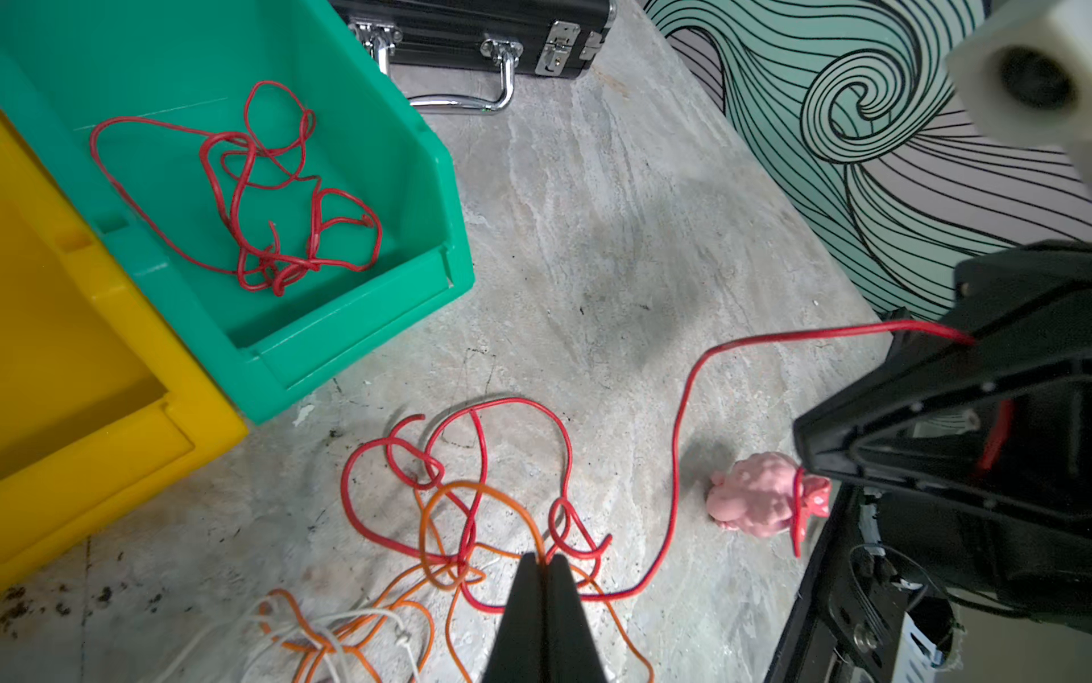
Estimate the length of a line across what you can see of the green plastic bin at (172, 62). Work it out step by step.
True span ≈ 12.5 cm
Edges: (106, 245), (361, 47)
Span in the image = √((361 - 106)² + (245 - 47)²) = 323 px
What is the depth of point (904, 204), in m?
0.445
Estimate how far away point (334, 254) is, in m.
0.213
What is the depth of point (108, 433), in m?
0.123
